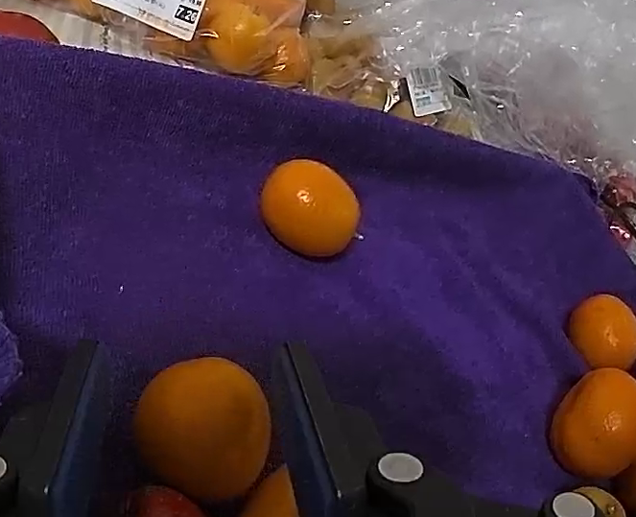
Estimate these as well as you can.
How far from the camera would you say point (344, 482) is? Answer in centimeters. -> approx. 7.9cm
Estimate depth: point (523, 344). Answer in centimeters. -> approx. 24.8cm
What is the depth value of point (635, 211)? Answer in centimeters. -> approx. 40.9cm
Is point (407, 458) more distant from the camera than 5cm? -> yep
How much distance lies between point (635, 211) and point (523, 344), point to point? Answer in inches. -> approx. 9.3in
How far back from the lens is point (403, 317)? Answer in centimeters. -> approx. 22.2cm
